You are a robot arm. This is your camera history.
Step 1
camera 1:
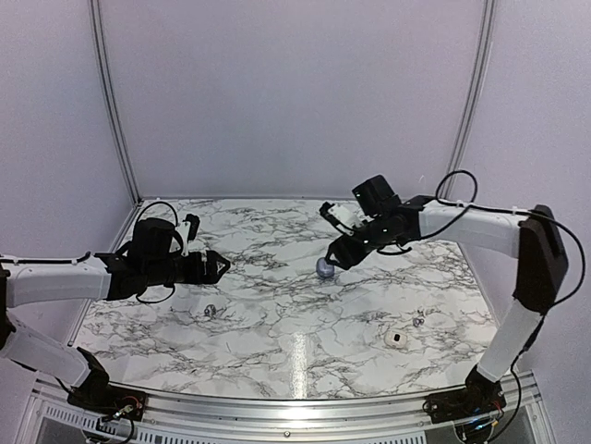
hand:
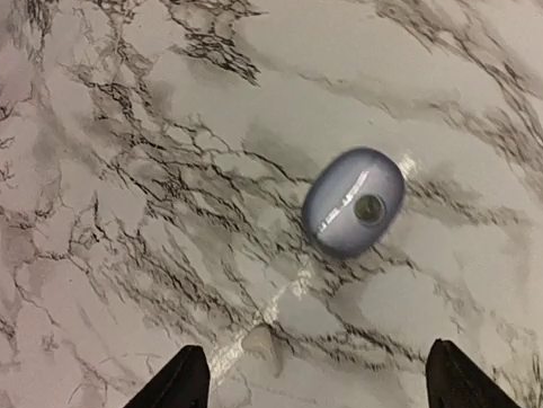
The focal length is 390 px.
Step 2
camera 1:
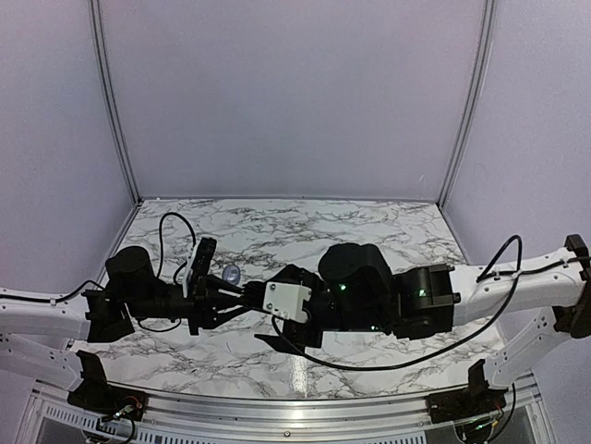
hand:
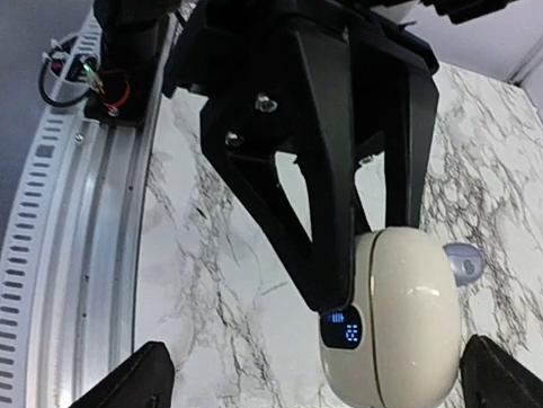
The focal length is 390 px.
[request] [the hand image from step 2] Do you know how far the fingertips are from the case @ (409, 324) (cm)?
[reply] 2.6 cm
